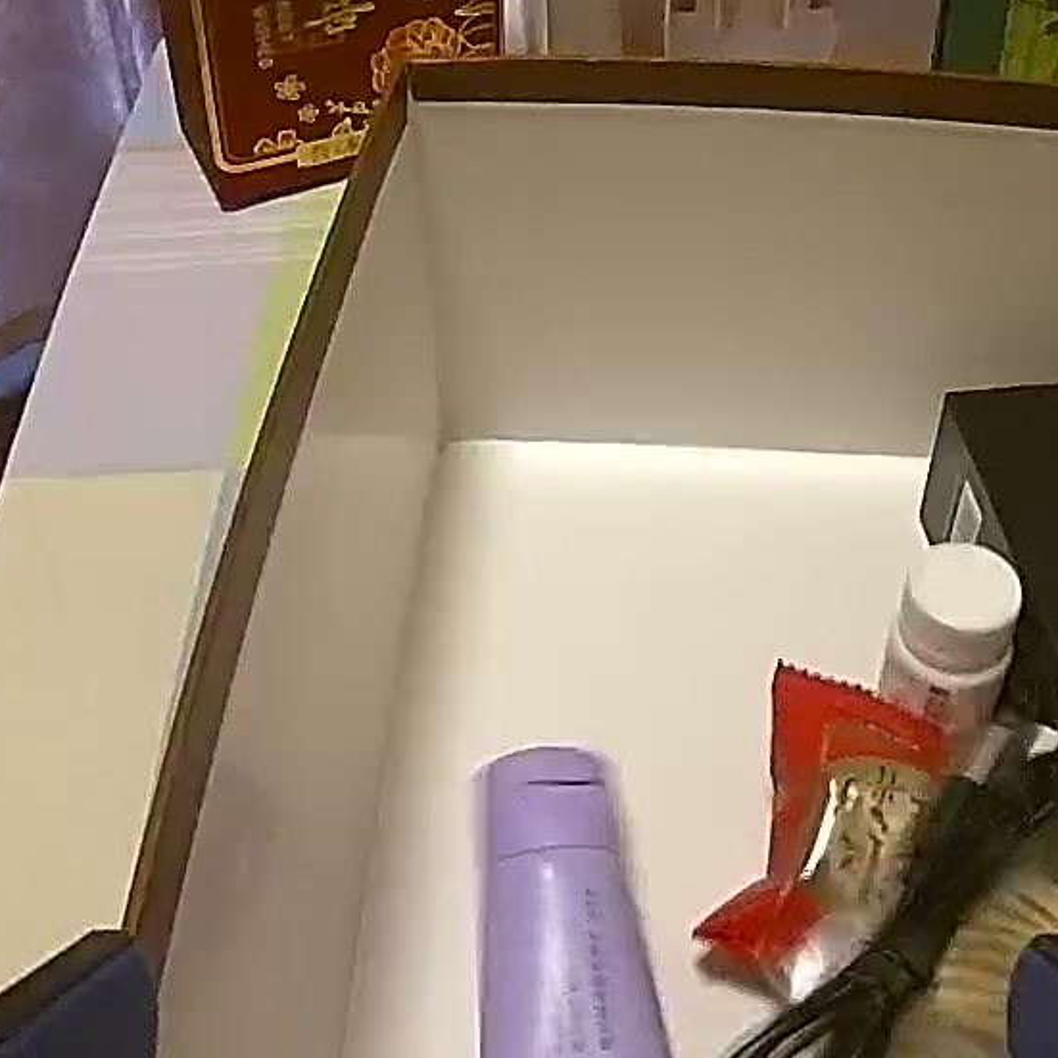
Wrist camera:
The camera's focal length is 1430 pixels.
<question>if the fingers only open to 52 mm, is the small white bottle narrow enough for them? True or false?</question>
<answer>true</answer>
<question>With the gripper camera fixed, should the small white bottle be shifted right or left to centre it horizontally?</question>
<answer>left</answer>
